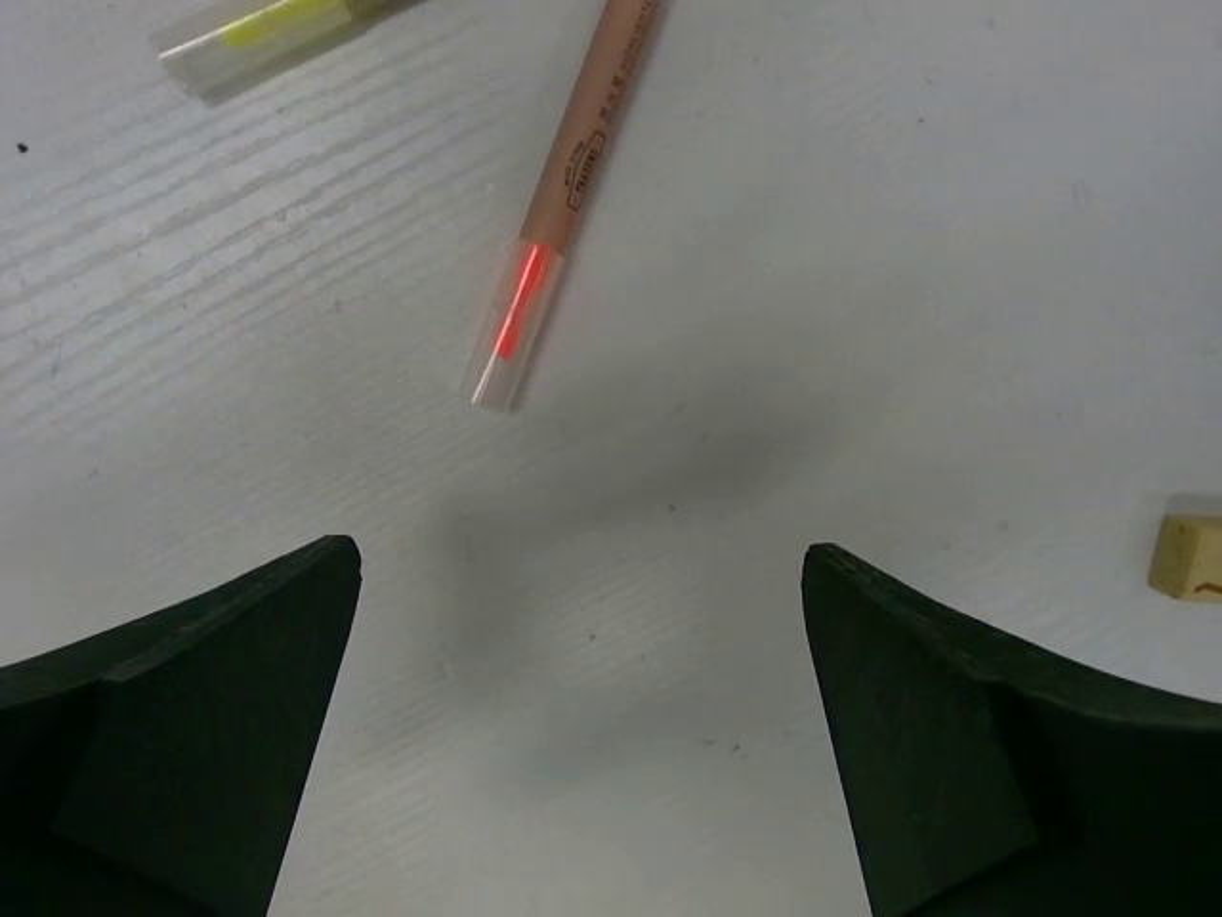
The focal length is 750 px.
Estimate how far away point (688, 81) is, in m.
0.168
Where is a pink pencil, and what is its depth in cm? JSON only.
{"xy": [583, 153], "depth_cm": 16.4}
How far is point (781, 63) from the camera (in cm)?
16.9
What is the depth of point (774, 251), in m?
0.178
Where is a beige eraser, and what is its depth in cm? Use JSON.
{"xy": [1188, 551], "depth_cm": 20.0}
